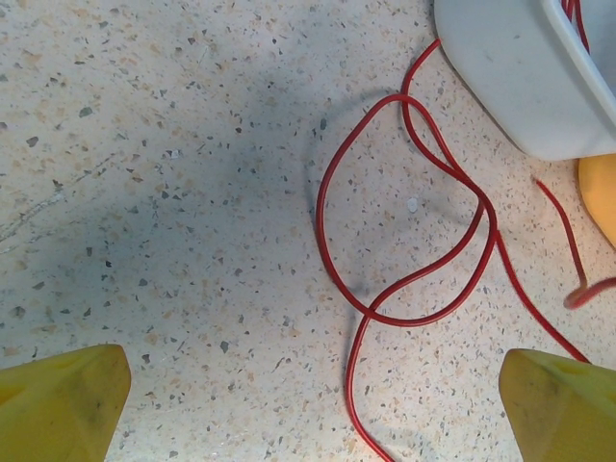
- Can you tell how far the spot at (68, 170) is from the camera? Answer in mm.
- It's about 123 mm away.
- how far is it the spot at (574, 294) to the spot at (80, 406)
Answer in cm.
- About 30.3 cm.
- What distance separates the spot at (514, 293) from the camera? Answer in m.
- Maybe 0.231 m.
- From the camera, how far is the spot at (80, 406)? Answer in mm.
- It's 76 mm away.
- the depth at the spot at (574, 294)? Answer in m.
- Approximately 0.265 m.
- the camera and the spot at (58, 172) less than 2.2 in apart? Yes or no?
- No.
